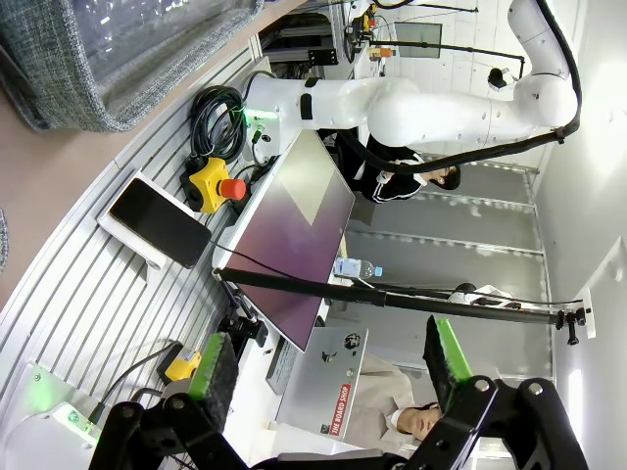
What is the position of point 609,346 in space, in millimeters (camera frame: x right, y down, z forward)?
(1943, 689, 1665)

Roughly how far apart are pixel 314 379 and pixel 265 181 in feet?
1.86

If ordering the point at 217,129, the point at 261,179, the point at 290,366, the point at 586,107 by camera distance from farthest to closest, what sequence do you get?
the point at 586,107
the point at 290,366
the point at 261,179
the point at 217,129

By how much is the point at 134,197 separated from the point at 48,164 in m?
0.25

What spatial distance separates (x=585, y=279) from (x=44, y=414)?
3.06m

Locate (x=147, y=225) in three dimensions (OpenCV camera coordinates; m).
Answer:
(-0.235, -0.022, 0.458)

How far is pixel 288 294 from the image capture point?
2.788 feet

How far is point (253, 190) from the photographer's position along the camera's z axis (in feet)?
2.68

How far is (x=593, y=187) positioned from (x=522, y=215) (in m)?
0.98

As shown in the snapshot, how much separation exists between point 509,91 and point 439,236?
5.324 feet

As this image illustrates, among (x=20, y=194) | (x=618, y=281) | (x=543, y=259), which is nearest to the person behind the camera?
(x=20, y=194)

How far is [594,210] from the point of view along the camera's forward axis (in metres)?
2.13

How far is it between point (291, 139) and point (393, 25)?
74.18 inches

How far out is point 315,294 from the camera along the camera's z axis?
1.738ft

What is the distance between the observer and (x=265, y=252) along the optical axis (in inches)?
30.47

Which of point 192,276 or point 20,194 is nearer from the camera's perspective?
point 20,194

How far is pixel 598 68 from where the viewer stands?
1.92 metres

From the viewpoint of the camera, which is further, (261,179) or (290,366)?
(290,366)

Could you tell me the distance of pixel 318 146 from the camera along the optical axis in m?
1.01

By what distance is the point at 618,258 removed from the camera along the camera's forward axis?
1732mm

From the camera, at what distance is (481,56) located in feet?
8.82

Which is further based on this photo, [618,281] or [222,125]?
[618,281]

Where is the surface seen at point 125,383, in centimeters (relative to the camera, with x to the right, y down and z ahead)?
(-30.2, 22.7, 47.9)
